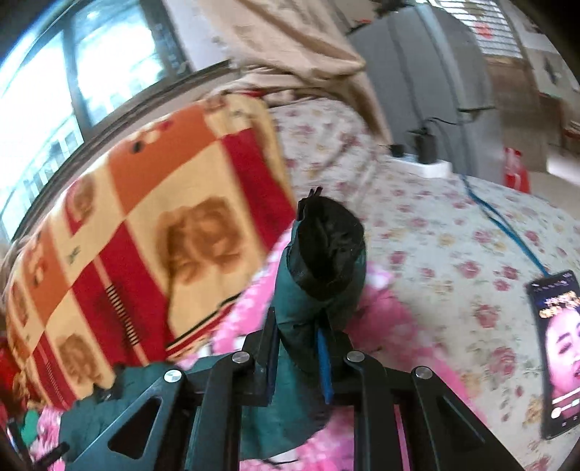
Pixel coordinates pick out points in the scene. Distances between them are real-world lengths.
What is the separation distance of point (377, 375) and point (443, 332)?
165 millimetres

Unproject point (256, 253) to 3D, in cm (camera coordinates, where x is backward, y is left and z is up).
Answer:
(-38.1, 6.0, 0.5)

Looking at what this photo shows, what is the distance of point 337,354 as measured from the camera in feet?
0.262

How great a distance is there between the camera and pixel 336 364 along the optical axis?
0.075 metres

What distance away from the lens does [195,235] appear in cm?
40.2

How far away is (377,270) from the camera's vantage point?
9.02 inches

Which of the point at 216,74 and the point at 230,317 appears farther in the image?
the point at 216,74

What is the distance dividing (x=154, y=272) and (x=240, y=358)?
390 mm

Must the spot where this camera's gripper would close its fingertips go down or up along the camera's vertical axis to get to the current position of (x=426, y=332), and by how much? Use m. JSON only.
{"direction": "down", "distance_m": 0.038}

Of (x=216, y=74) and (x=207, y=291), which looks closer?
(x=207, y=291)

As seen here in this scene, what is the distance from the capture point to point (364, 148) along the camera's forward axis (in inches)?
17.97

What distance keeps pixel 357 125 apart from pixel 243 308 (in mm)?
464

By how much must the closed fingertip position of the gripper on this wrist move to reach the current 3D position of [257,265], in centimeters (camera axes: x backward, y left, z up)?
(-25.2, 6.0, 2.2)

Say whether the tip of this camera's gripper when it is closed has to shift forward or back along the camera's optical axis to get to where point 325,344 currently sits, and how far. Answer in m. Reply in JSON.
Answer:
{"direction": "back", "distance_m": 0.043}

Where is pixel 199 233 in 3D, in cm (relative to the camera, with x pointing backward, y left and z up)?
(-40.2, 17.7, 4.5)

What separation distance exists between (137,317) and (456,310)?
20.77 inches

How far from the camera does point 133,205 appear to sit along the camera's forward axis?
0.365m

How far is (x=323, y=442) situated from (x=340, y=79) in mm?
754

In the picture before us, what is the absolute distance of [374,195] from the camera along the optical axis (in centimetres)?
42.7

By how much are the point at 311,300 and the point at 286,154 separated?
15.36 inches

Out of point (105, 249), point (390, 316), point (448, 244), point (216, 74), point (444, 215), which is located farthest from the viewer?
point (216, 74)

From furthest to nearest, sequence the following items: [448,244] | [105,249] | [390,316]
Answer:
[105,249], [448,244], [390,316]

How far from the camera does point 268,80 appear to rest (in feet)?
1.417

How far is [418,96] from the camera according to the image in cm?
50.9

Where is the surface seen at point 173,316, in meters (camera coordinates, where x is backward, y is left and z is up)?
(-0.378, 0.227, -0.114)

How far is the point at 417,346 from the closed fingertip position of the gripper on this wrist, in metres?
0.134

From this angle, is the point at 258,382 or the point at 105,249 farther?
the point at 105,249
